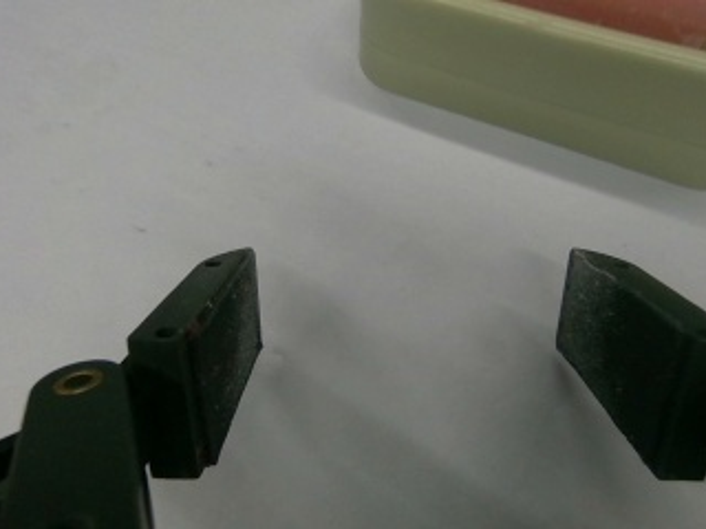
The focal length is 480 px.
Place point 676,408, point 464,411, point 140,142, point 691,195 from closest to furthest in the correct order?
point 676,408 < point 464,411 < point 691,195 < point 140,142

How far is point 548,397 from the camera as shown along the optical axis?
0.337ft

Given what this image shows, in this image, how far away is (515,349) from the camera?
10.8cm

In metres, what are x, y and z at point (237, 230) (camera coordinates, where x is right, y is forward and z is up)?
(-0.031, 0.131, 0.009)

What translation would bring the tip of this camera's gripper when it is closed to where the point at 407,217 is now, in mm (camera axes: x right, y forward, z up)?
(2, 15, 19)

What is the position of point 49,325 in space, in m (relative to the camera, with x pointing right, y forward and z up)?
(-0.076, 0.122, -0.015)

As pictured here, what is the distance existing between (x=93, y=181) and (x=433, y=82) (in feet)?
0.34

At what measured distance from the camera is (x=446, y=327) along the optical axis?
11.2 centimetres

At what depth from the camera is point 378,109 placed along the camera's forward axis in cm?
14.7

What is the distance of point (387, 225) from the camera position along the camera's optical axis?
4.99 inches

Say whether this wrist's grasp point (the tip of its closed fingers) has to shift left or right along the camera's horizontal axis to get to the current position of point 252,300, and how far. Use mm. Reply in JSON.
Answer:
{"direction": "left", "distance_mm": 32}

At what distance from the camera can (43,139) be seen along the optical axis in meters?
0.15

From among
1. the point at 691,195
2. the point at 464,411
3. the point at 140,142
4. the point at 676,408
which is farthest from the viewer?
the point at 140,142

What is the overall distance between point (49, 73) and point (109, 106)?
0.03 metres

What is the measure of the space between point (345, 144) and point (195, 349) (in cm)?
9.1

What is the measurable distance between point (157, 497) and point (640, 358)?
0.09 metres

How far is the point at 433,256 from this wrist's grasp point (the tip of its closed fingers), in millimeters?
15

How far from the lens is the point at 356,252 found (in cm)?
12.4

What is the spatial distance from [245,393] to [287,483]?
0.02 meters

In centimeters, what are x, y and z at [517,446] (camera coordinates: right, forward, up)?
(3.4, 9.9, -3.8)

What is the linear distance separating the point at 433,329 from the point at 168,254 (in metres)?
0.07

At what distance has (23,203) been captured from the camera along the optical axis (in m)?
0.14

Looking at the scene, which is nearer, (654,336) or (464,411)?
(654,336)

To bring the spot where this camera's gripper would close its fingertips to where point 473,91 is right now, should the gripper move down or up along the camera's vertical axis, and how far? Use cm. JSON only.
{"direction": "up", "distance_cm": 5.5}

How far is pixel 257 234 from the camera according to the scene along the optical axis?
0.424 feet

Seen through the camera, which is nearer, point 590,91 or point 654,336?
point 654,336

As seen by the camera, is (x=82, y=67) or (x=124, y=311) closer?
(x=124, y=311)
